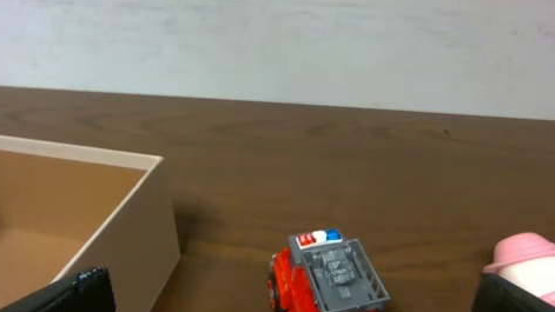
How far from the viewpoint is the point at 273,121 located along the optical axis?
0.570 m

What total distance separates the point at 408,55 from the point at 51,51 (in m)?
0.559

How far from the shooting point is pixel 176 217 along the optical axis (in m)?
0.383

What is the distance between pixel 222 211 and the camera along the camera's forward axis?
1.285 ft

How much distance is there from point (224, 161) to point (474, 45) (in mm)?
396

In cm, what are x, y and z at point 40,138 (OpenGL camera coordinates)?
(-31.7, 2.4, -51.8)

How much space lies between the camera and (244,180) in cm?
43.8

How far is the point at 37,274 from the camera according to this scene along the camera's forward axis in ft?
1.032

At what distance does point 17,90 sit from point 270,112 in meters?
0.440

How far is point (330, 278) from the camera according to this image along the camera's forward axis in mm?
225

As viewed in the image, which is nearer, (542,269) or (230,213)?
(542,269)

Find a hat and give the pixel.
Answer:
(526, 249)

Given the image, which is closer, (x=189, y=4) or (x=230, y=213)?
(x=230, y=213)

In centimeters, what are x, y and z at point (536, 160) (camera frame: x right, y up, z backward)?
(33.9, -0.6, -48.6)

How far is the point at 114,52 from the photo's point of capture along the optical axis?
1.993ft

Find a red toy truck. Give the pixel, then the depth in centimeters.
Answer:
(329, 301), 21.6 centimeters

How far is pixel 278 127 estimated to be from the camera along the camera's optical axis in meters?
0.555

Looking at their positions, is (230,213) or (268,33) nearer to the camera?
(230,213)

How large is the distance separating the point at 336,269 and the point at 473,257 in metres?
0.182
